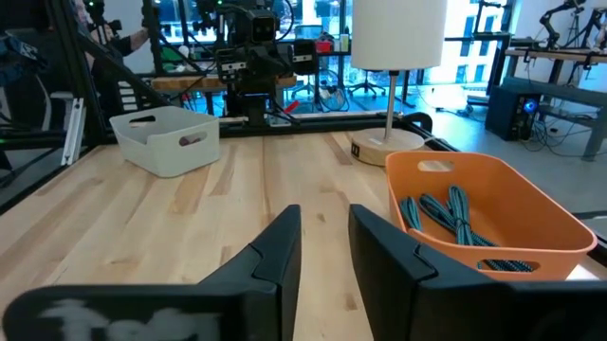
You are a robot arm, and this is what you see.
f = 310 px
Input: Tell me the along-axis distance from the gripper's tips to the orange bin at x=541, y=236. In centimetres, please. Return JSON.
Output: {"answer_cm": 16.2}
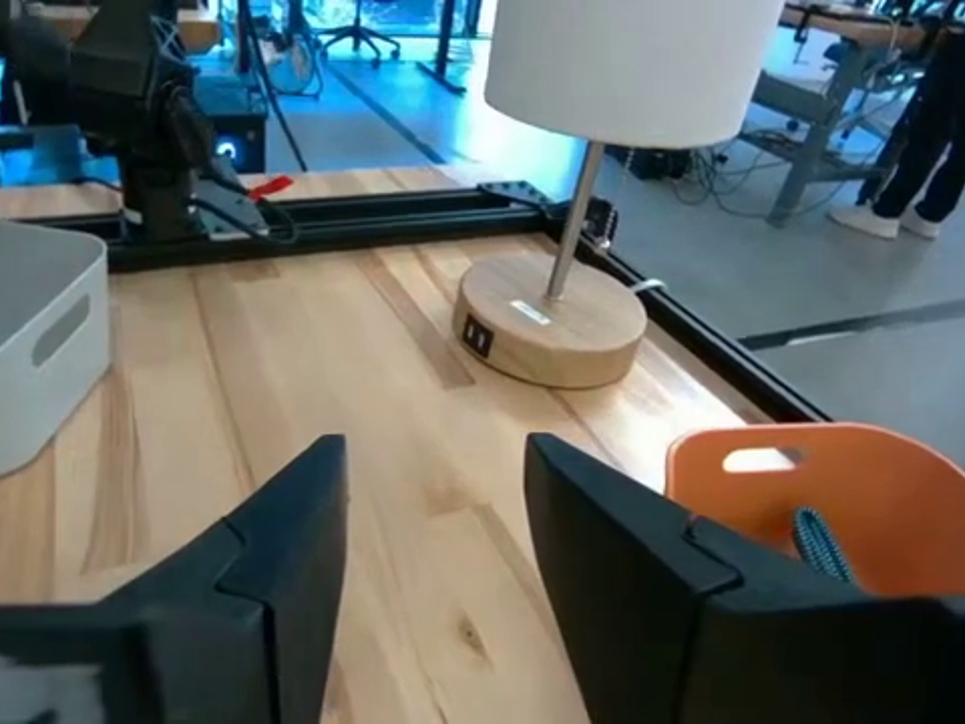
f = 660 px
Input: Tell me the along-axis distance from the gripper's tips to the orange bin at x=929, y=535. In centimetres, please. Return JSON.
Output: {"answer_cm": 16.3}
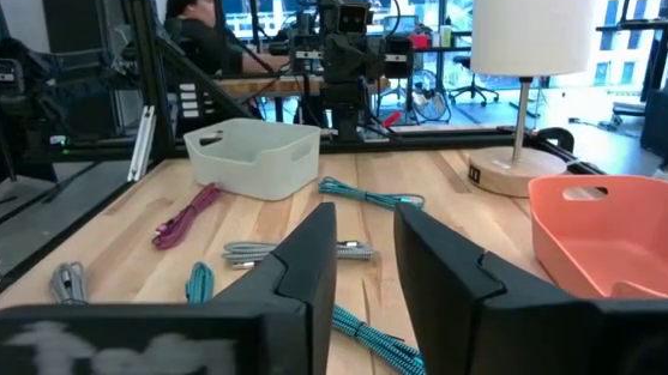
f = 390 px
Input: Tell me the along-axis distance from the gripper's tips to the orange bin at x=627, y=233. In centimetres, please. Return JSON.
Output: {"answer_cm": 26.0}
